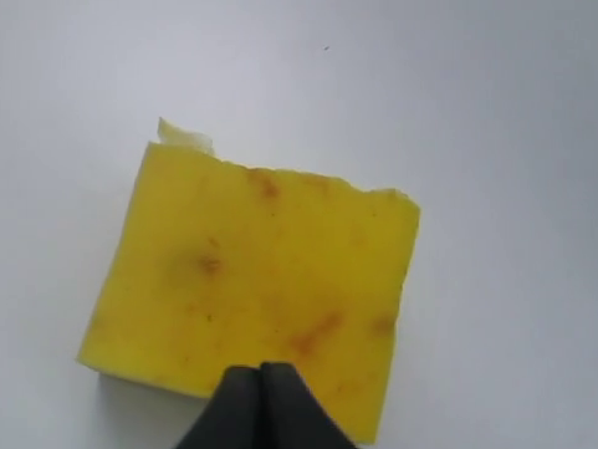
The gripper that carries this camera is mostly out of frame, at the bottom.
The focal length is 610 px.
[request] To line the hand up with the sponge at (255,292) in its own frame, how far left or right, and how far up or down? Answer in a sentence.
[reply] The alignment correction needed for the sponge at (255,292) in the gripper frame is 0.1 cm left and 2.1 cm down.
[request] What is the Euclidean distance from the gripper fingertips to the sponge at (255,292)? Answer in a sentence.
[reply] Measured at the fingertips, my distance to the sponge at (255,292) is 12.5 cm.
